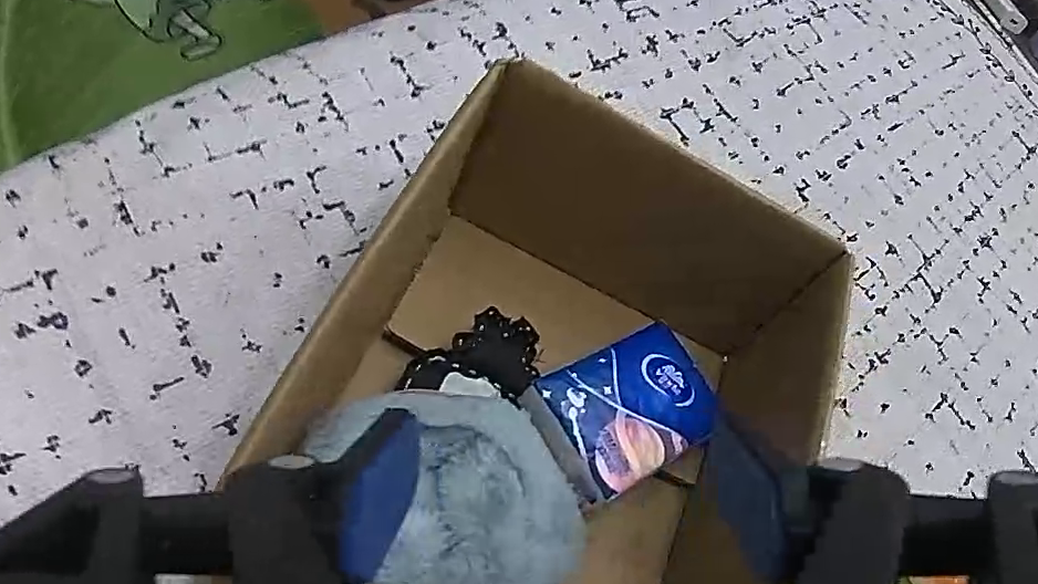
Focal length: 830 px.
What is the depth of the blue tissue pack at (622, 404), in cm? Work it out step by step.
Physical size ≈ 5.1 cm
Opposite edges: (591, 355), (661, 466)
Apparent size = sqrt((661 - 591)^2 + (466 - 355)^2) = 131 px
Distance = focal length * physical size / apparent size = 830 * 5.1 / 131 = 32.3 cm
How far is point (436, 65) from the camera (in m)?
0.402
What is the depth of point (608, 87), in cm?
44.8
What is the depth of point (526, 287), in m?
0.358
